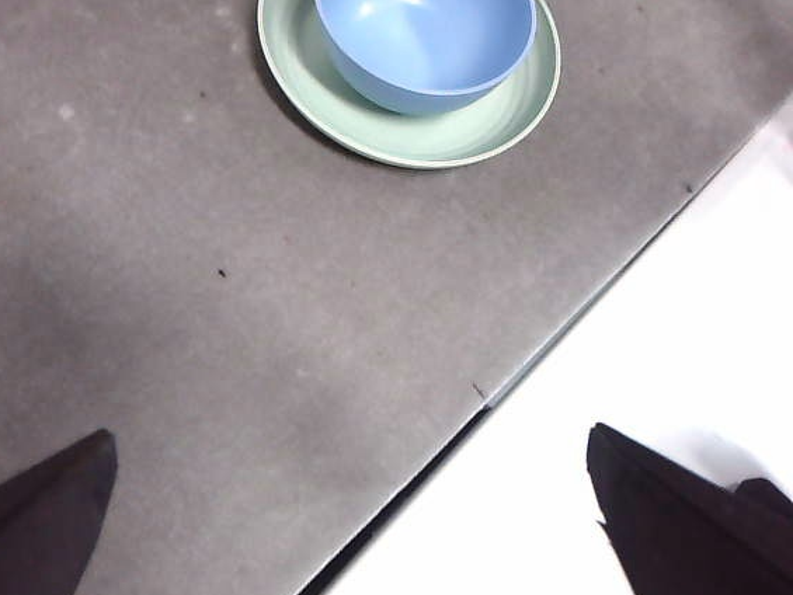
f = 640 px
> How far apart are the jaw tips and the blue bowl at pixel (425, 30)?
38.6 centimeters.
> The green plate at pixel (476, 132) — how far ahead of the fingertips along the approach axis?
32.5 centimeters.
> To point the jaws dead-on at the green plate, how much should they move horizontally and vertically in the gripper's frame?
7.9 centimeters to the right, 2.2 centimeters up.
